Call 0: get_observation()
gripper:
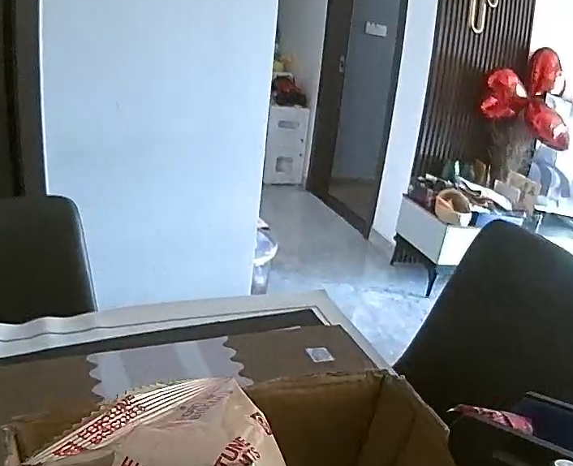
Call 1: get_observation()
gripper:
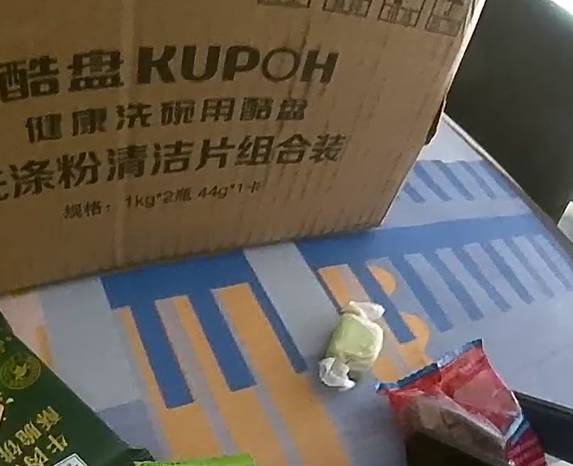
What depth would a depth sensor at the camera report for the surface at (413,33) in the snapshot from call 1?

0.16 m

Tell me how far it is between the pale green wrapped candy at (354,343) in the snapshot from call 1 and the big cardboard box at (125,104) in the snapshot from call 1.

0.11 m

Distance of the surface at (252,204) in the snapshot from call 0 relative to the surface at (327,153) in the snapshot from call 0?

2.29 m

